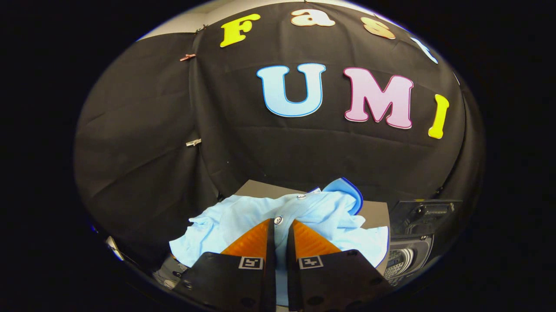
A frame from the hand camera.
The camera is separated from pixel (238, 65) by 585mm.
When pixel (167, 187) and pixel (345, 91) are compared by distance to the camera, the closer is pixel (345, 91).
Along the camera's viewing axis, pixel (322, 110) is 618mm out.
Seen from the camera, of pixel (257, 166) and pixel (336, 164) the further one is pixel (257, 166).
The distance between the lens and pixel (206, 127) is 800mm.
